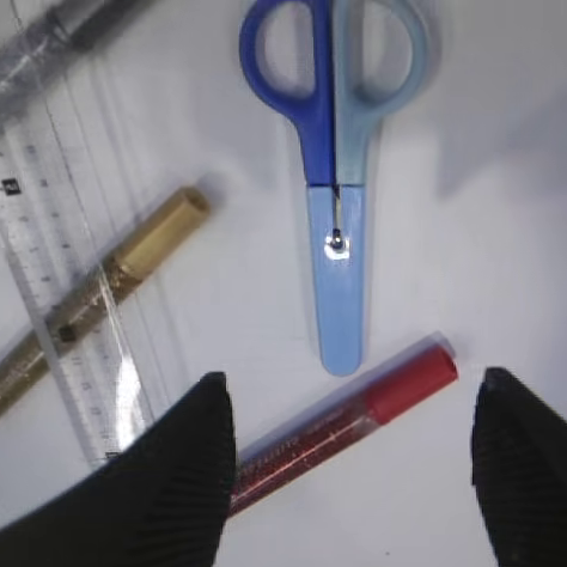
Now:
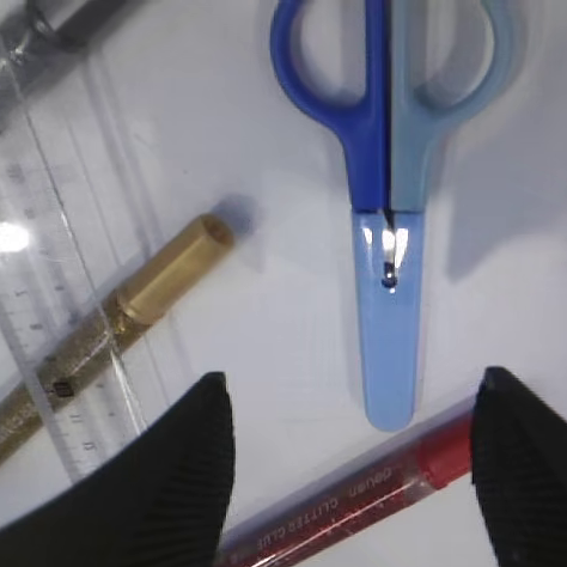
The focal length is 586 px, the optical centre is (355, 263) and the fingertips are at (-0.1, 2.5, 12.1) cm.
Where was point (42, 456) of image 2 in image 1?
[46, 397]
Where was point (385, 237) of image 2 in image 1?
[333, 207]
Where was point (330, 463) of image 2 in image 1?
[291, 405]
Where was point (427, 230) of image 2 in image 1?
[368, 203]
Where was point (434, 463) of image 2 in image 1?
[379, 402]
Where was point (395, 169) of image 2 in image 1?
[339, 149]
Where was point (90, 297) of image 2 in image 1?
[92, 255]
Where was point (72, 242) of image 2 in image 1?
[79, 209]
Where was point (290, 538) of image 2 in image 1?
[258, 473]
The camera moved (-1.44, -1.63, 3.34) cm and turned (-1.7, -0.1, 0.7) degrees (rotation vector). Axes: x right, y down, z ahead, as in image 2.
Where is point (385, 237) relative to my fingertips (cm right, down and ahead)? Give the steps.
Match in image 1: (333, 207)
Lens distortion: small
Without the rotation = (333, 207) rotated by (1.7, 0.1, -0.7) degrees = (333, 190)
Shift in x = 333 − 385 = -52 px
Pixels from centre = 333 − 355 = -22 px
Depth = (focal length × move right − pixels from centre × move ahead) / shift = (586 × (-1.44) − (-22) × 3.34) / (-52) = (-843.84 − (-73.48)) / (-52) = -770.36 / (-52) = 14.8 cm
Right of the camera = (x − centre x) × depth / focal length = (385 − 355) × 14.8 / 586 = 0.8 cm
Down from the camera = (y − centre y) × depth / focal length = (237 − 263) × 14.8 / 586 = -0.7 cm
From the fingertips = (right, down, depth) − fingertips = (0.8, -0.7, 14.8) − (-0.1, 2.5, 12.1) = (0.9, -3.2, 2.7) cm
Between the fingers? no
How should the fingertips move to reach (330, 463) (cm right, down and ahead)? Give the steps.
Match in image 1: (291, 405)
Lens distortion: small
Without the rotation = (291, 405) rotated by (1.7, 0.1, -0.7) degrees = (294, 387)
Shift in y = 387 − 463 = -76 px
Pixels from centre = 387 − 263 = 124 px
Depth = (focal length × move down − pixels from centre × move ahead) / shift = (586 × (-1.63) − 124 × 3.34) / (-76) = (-955.18 − 414.16) / (-76) = -1369.34 / (-76) = 18.0 cm
Right of the camera = (x − centre x) × depth / focal length = (330 − 355) × 18.0 / 586 = -0.8 cm
Down from the camera = (y − centre y) × depth / focal length = (463 − 263) × 18.0 / 586 = 6.1 cm
From the fingertips = (right, down, depth) − fingertips = (-0.8, 6.1, 18.0) − (-0.1, 2.5, 12.1) = (-0.7, 3.6, 5.9) cm
Between the fingers? no
